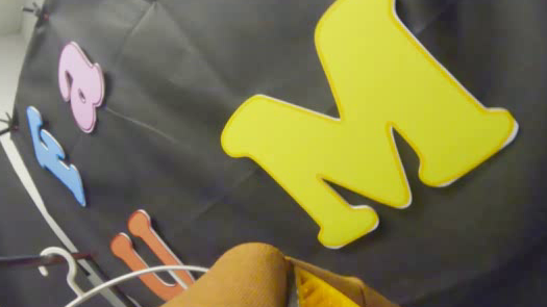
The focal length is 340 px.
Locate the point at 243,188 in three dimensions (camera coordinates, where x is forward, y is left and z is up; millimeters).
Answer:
(545, 49, -66)

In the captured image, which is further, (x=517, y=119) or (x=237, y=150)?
(x=237, y=150)

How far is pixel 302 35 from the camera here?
1.385 ft

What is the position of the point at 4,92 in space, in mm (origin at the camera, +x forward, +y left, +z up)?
(1440, 1560, 375)

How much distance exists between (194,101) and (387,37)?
0.33 meters

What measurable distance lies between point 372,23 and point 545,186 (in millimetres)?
329

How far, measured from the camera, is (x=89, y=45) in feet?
2.14

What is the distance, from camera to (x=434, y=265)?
43.3 cm

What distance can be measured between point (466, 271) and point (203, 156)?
1.559 ft

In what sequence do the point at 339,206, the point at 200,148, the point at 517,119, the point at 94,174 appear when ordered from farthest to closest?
the point at 94,174 → the point at 200,148 → the point at 339,206 → the point at 517,119

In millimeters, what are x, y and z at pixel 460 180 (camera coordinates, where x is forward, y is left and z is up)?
(380, -238, -42)

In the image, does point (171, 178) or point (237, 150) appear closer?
point (237, 150)

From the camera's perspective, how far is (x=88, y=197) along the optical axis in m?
0.82

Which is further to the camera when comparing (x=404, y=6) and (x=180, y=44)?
(x=180, y=44)

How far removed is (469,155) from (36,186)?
49.73 inches

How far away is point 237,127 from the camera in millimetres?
504

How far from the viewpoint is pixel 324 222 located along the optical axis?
49.0 centimetres

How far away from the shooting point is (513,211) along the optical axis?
13.98 inches

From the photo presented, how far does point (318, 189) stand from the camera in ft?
1.55

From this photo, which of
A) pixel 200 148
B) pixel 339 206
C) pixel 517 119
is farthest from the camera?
pixel 200 148

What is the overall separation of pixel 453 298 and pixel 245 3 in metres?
0.62

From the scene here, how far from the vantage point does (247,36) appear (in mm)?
463

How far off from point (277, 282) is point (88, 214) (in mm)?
926
